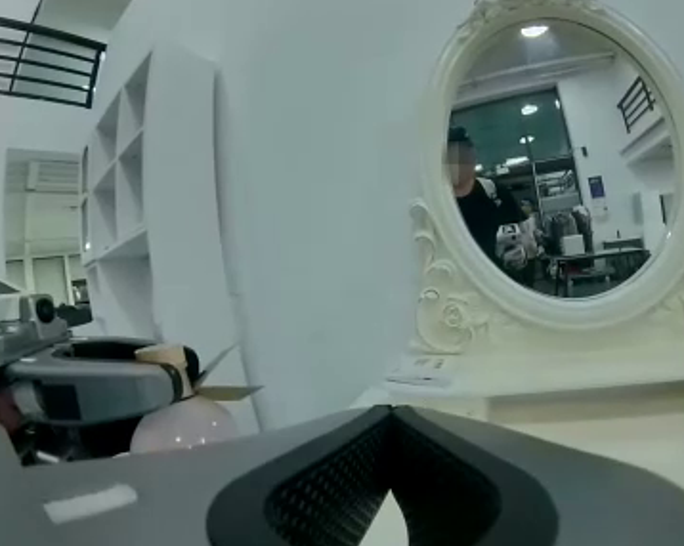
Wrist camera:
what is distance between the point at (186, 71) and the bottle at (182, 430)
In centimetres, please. 114.2 cm
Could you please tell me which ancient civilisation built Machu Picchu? Machu Picchu was built by the Inca civilisation.
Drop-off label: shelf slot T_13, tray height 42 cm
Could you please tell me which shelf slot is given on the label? T_13.
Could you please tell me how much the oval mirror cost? Sorry, the photo can't show that.
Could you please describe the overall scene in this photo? The photo shows a bright indoor space with pale walls, an open shelving unit on the left and an ornate oval mirror on the right. The mirror reflects a person in dark clothing and part of the room behind them. Dark gripper jaws are in the foreground, and another grey gripper-like device on the left is by a rounded pinkish object.
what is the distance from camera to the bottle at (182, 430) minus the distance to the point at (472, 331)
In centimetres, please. -35.6 cm
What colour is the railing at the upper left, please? Black.
